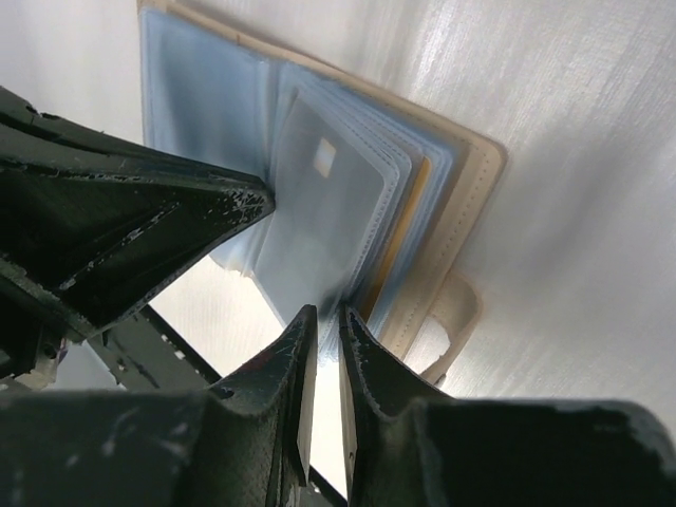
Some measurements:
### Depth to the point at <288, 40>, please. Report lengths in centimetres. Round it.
Roughly 14 centimeters

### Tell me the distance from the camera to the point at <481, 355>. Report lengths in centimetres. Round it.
Roughly 14 centimeters

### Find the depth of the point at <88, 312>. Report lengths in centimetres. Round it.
Roughly 14 centimeters

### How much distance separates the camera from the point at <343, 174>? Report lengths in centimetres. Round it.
Roughly 14 centimeters

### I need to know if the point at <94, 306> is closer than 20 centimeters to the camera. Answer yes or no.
Yes

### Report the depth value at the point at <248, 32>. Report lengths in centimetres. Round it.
Roughly 15 centimeters

